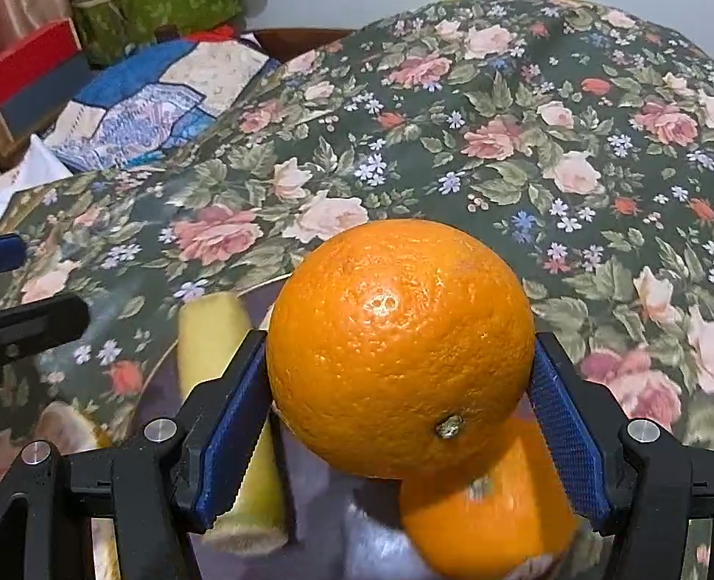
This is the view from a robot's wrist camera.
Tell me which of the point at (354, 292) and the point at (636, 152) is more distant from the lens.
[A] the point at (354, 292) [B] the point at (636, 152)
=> [B] the point at (636, 152)
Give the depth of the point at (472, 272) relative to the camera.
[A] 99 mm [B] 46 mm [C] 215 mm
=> [A] 99 mm
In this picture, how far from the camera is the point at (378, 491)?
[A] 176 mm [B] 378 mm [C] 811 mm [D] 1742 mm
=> [A] 176 mm
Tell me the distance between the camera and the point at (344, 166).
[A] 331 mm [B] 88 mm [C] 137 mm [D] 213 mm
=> [A] 331 mm
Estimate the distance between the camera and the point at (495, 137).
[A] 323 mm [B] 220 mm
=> [A] 323 mm
